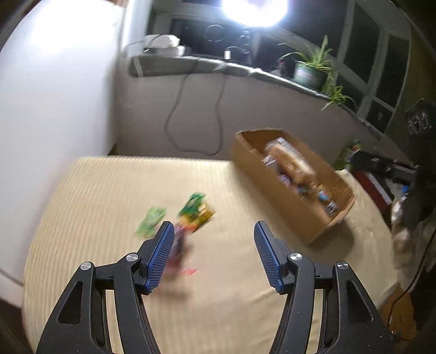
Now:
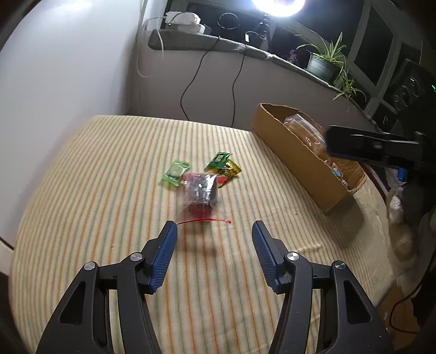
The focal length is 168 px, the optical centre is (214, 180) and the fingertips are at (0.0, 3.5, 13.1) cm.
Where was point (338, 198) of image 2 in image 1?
[323, 226]
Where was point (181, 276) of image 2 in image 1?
[156, 316]
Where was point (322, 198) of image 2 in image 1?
[303, 231]
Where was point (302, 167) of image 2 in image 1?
[281, 200]
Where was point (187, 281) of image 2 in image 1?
[162, 319]
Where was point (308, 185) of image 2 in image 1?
[290, 217]
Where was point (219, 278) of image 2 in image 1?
[189, 317]
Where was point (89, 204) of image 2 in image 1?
[79, 253]
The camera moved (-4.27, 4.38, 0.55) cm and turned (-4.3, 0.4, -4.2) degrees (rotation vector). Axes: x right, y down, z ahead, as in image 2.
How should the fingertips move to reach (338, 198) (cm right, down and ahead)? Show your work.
Same point in image 1: (323, 226)
Lens distortion: too large to triangulate
Depth by eye: about 20.5 cm
Right of the camera: about 19.1 cm
Down from the camera: about 2.7 cm
Offset = (right, down, depth) - fingertips = (19.1, 2.7, 20.5) - (0.0, 3.5, 13.1) = (19.1, -0.8, 7.4) cm
Would closing now pinch that exact spot? no
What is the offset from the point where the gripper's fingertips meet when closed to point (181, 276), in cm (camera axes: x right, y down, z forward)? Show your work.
Same point in image 1: (156, 316)
Lens distortion: too large to triangulate
Depth by eye: about 13.1 cm
Right of the camera: about -3.0 cm
Down from the camera: about 8.6 cm
Offset = (right, down, depth) - fingertips = (-3.0, 8.6, 13.1) - (0.0, 3.5, 13.1) = (-3.0, 5.1, 0.0) cm
Would closing now pinch that exact spot? no
